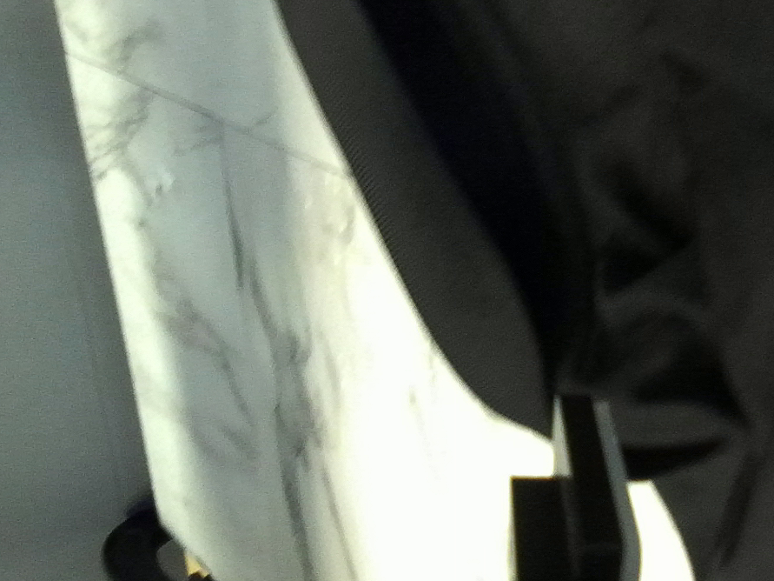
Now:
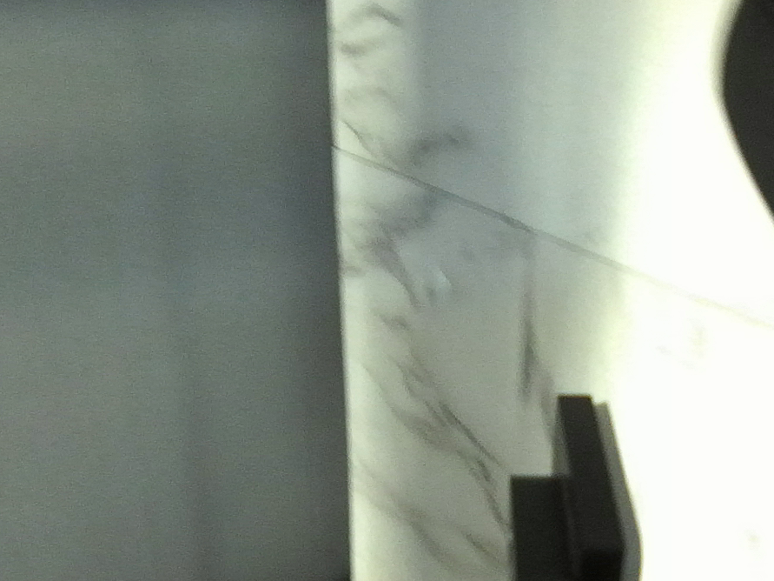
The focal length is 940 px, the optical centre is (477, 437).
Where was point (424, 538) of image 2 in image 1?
[195, 437]
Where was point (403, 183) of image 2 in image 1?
[121, 82]
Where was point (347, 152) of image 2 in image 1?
[75, 54]
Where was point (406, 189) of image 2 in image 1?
[125, 87]
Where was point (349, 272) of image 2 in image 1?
[97, 178]
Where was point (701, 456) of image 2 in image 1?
[368, 327]
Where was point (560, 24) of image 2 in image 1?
out of view
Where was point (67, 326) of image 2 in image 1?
out of view
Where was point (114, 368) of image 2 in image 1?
out of view
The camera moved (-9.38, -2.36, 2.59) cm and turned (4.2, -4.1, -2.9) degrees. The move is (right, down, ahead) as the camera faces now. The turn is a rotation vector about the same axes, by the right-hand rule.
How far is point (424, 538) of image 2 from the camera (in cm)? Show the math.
In image 1: (195, 437)
Lens distortion: small
With the camera's turn undone = (195, 437) rotated by (-4.2, 4.1, 2.9) degrees = (265, 493)
Parallax in x = 265 - 424 = -159 px
Pixels from centre = 265 - 477 = -212 px
Depth = (focal length * move right - pixels from centre * move ahead) / parallax = (940 * (-9.38) - (-212) * 2.59) / (-159) = (-8817.2 - (-549.08)) / (-159) = -8268.12 / (-159) = 52.0 cm
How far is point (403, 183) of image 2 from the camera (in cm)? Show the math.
In image 1: (121, 82)
Lens distortion: small
With the camera's turn undone = (121, 82) rotated by (-4.2, 4.1, 2.9) degrees = (219, 151)
Parallax in x = 219 - 403 = -184 px
Pixels from centre = 219 - 477 = -258 px
Depth = (focal length * move right - pixels from centre * move ahead) / parallax = (940 * (-9.38) - (-258) * 2.59) / (-184) = (-8817.2 - (-668.22)) / (-184) = -8148.98 / (-184) = 44.3 cm
